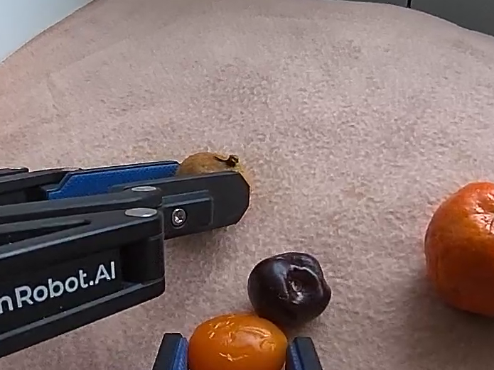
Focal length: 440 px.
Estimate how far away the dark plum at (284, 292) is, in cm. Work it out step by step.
True span ≈ 2.4 cm
Opposite edges: (251, 306), (324, 277)
Span in pixels = sqrt((324 - 251)^2 + (306 - 277)^2) = 79 px
Depth = focal length * true span / span in pixels = 440 * 2.4 / 79 = 13.4 cm
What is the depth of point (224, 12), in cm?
28.9
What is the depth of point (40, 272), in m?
0.071
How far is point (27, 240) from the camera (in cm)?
7.3
